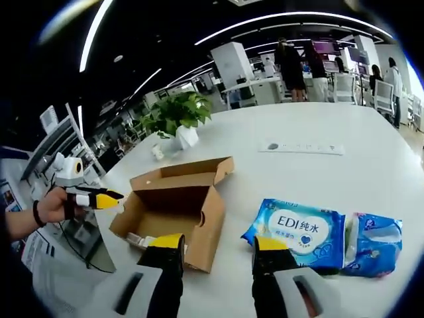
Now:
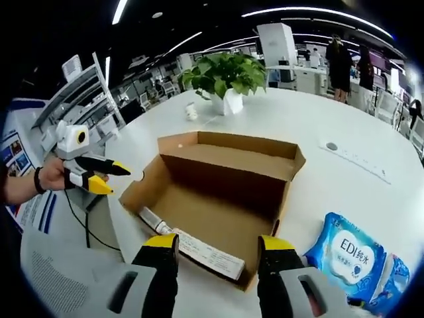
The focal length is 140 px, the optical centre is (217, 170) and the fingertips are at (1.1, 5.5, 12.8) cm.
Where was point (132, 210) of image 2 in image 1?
[120, 235]
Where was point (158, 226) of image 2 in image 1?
[139, 241]
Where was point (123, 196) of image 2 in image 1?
[112, 225]
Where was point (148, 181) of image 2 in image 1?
[128, 212]
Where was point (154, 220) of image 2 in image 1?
[137, 238]
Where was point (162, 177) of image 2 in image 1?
[138, 207]
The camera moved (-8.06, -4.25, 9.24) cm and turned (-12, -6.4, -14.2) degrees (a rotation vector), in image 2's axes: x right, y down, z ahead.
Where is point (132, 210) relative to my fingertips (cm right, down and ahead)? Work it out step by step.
Match in image 1: (120, 235)
Lens distortion: too large to triangulate
Depth ≈ 27.1 cm
Right of the camera ≈ -19.7 cm
Down from the camera ≈ 9.1 cm
Offset = (right, down, depth) - fingertips = (-19.7, 9.1, 27.1) - (1.1, 5.5, 12.8) = (-20.8, 3.6, 14.3) cm
Is that point where the fingertips would close? no
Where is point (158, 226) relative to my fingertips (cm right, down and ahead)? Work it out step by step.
Match in image 1: (139, 241)
Lens distortion: too large to triangulate
Depth ≈ 24.3 cm
Right of the camera ≈ -11.7 cm
Down from the camera ≈ 10.9 cm
Offset = (right, down, depth) - fingertips = (-11.7, 10.9, 24.3) - (1.1, 5.5, 12.8) = (-12.8, 5.4, 11.5) cm
Is that point where the fingertips would close? no
